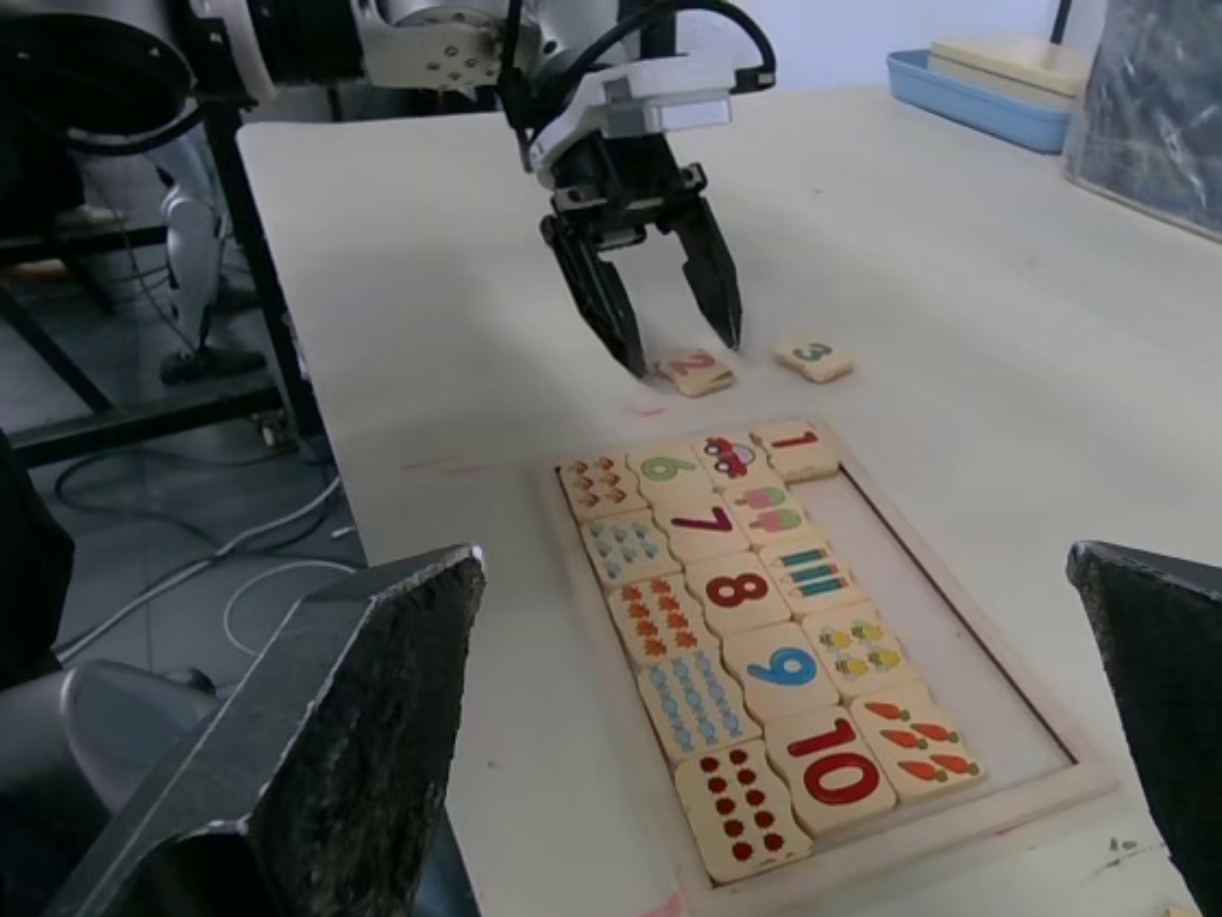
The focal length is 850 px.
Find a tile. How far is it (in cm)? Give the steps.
Position in the image: (732, 796)
Endpoints: (721, 754), (764, 870)
Apparent span = √((764 − 721)² + (870 − 754)²) = 124 px
True span ≈ 3.4 cm
Depth = focal length × true span / apparent span = 850 × 3.4 / 124 = 23.3 cm
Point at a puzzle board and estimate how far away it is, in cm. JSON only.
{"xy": [820, 654], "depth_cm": 27.1}
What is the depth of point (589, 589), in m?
0.295
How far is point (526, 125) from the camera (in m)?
0.396
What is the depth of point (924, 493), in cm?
34.4
